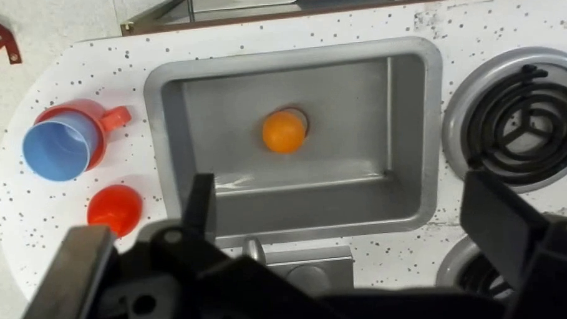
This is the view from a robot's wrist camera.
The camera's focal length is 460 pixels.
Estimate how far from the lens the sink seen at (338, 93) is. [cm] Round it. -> It's about 46 centimeters away.
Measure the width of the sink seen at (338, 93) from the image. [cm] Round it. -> Close to 25 centimeters.
